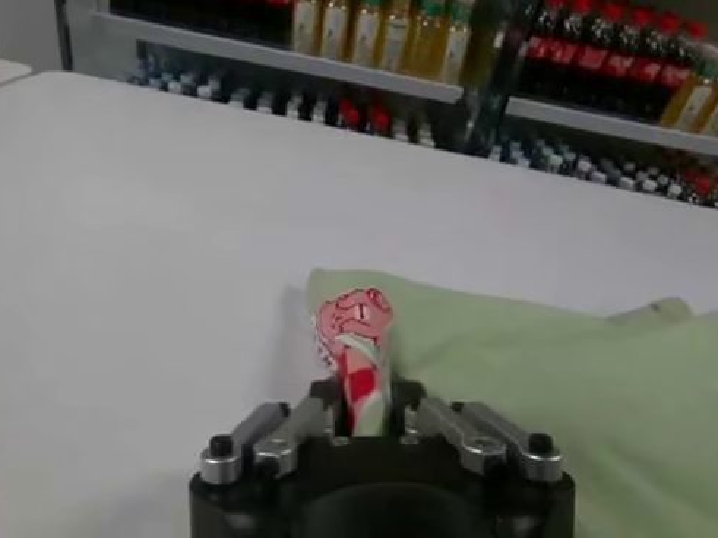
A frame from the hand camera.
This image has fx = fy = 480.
**Please tell me the depth of the spot at pixel column 512, row 277 as seen from the camera.**
That's 36.9 centimeters.

**How much is the distance from the spot at pixel column 282, row 186 to the spot at pixel column 240, row 53?**
I'd say 87.9 centimeters.

**If you measured from the camera, would the spot at pixel column 506, row 201 or the spot at pixel column 157, row 78 be closer?**
the spot at pixel column 506, row 201

**Which would the camera see as farther away: the spot at pixel column 35, row 358 or the spot at pixel column 240, row 53?**
The spot at pixel column 240, row 53 sits farther back.

**Is the spot at pixel column 366, row 110 nearer to the point the photo was taken from than the spot at pixel column 282, row 186?**
nope

**How much distance lies between the spot at pixel column 35, row 358 and the spot at pixel column 512, row 277, point to point?**
Around 30.9 centimeters.

**What is the distance between the spot at pixel column 157, row 78 and the spot at pixel column 366, row 110, measured point to point?**
Somewhere around 56.9 centimeters.

